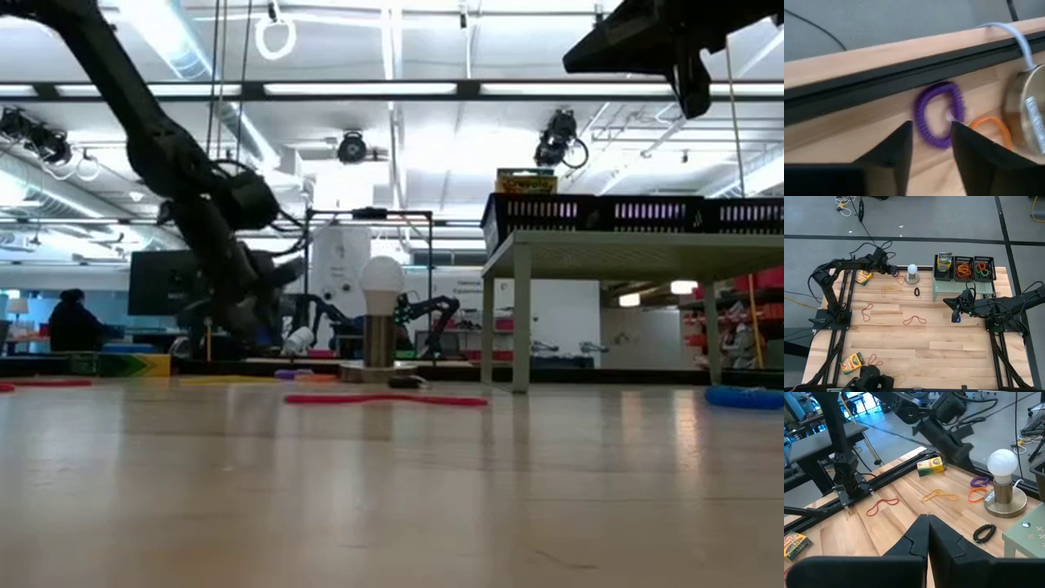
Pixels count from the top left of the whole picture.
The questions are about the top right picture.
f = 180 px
Does the camera see the spot at pixel x=962, y=104 from a shorter distance than the spot at pixel x=997, y=34?
=> yes
Does the camera see the spot at pixel x=916, y=114 from a shorter distance than the spot at pixel x=988, y=109?
=> yes
Does the camera see the spot at pixel x=933, y=93 from a shorter distance than the spot at pixel x=997, y=26?
=> yes
What's the depth to the spot at pixel x=811, y=103?
=> ~10.8 centimeters
What's the distance between the spot at pixel x=997, y=26 and the spot at pixel x=997, y=34?
=> ~0.9 centimeters
how far is the spot at pixel x=916, y=114 from the spot at pixel x=962, y=104 in real life
=> ~4.5 centimeters
